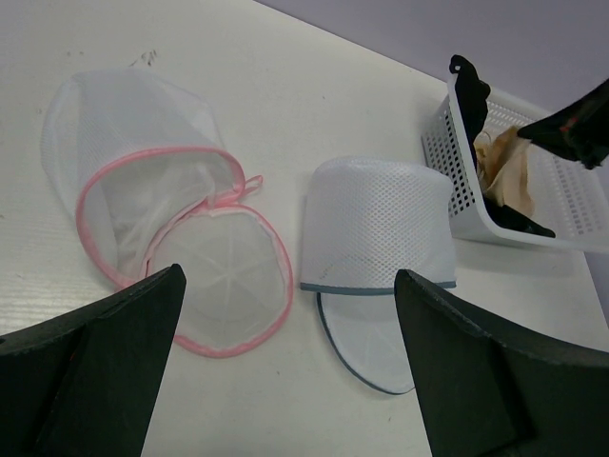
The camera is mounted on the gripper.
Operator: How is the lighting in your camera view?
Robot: The lighting is rather dim and soft, but the main objects are still clear to see.
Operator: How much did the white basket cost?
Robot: I can't tell its price from the photo.
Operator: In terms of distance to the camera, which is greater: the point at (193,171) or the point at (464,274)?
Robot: point at (464,274)
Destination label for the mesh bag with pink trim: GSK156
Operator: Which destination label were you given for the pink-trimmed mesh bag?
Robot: The destination label is GSK156.
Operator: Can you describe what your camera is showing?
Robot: Two open white mesh bags, one with pink trim and one with grey-blue trim, lie on a pale surface between your dark gripper fingers, with a white basket holding black and beige fabric at the upper right.
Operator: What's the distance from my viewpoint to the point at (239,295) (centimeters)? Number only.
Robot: 38.5
